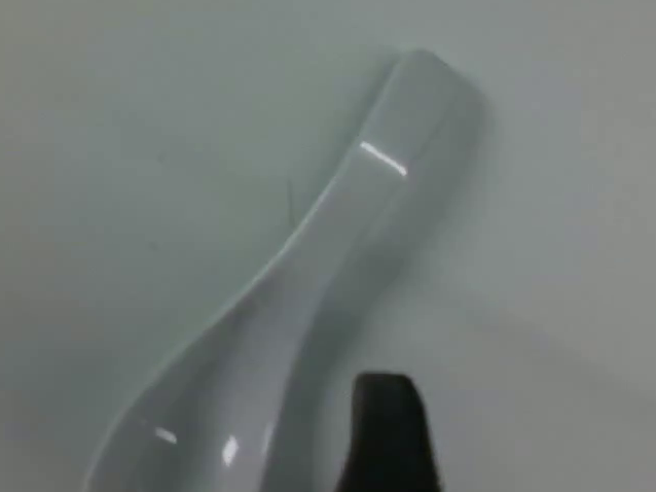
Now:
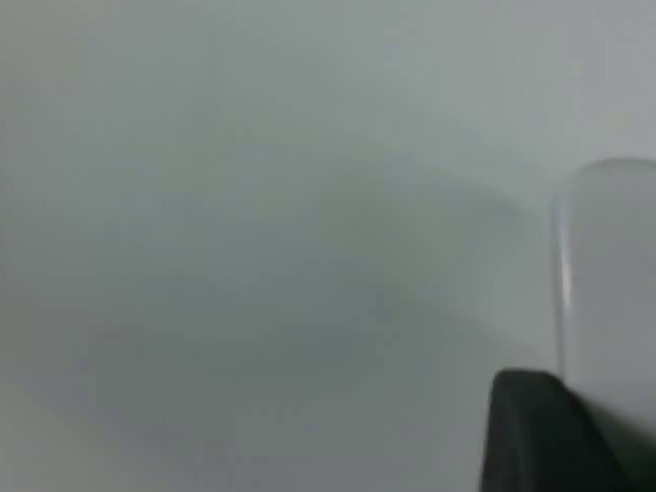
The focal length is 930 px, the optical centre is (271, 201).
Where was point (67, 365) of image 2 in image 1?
[30, 79]
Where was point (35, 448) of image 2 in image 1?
[4, 132]
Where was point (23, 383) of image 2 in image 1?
[0, 88]
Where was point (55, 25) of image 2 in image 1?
out of view
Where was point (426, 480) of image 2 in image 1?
[252, 177]
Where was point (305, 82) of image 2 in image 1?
out of view
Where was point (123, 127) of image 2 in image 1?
out of view
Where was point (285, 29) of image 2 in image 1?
out of view
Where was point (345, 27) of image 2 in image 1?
out of view
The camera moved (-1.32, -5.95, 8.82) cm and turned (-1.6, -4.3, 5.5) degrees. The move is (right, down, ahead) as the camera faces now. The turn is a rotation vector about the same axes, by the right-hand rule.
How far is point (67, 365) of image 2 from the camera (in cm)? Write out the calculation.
Same point in image 1: (30, 79)
Lens distortion: small
Corrected for the turn = (30, 79) rotated by (1.6, 4.3, -5.5) degrees = (91, 75)
Shift in y = 75 - 365 = -290 px
Pixels from centre = 75 - 201 = -126 px
Depth = (focal length * move down - pixels from centre * move ahead) / shift = (930 * (-5.95) - (-126) * 8.82) / (-290) = (-5533.5 - (-1111.32)) / (-290) = -4422.18 / (-290) = 15.2 cm
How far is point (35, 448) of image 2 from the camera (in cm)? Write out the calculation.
Same point in image 1: (4, 132)
Lens distortion: small
Corrected for the turn = (4, 132) rotated by (1.6, 4.3, -5.5) degrees = (71, 130)
Shift in y = 130 - 448 = -318 px
Pixels from centre = 130 - 201 = -71 px
Depth = (focal length * move down - pixels from centre * move ahead) / shift = (930 * (-5.95) - (-71) * 8.82) / (-318) = (-5533.5 - (-626.22)) / (-318) = -4907.28 / (-318) = 15.4 cm
